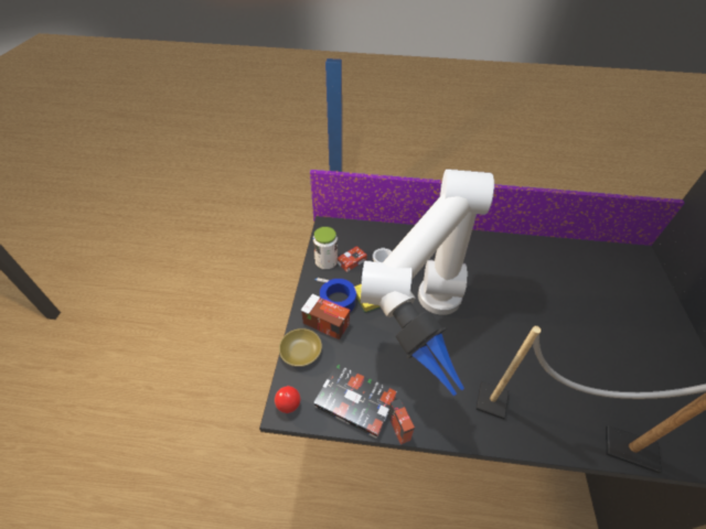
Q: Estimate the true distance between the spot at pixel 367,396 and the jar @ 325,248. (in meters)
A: 0.49 meters
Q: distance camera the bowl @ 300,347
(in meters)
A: 1.22 meters
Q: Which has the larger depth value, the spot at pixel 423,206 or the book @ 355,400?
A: the spot at pixel 423,206
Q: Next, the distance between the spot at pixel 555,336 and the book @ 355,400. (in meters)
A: 0.65 meters
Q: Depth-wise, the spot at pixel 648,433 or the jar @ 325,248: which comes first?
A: the spot at pixel 648,433
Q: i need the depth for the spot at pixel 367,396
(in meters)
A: 1.09 meters
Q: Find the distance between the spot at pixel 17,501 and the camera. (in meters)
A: 1.73 meters
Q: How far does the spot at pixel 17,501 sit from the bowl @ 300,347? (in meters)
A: 1.55 meters
